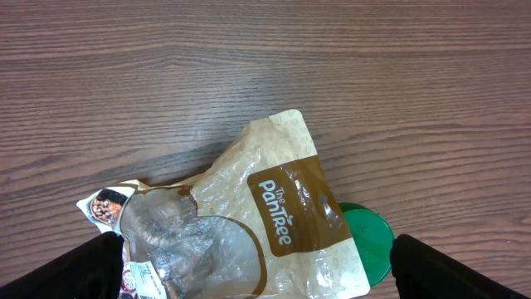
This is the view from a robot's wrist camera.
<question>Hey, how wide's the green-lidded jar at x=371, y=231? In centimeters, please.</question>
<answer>3.1 cm</answer>
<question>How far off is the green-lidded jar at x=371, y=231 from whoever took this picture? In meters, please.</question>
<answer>0.210 m</answer>
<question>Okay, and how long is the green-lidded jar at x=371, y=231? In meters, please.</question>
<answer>0.058 m</answer>
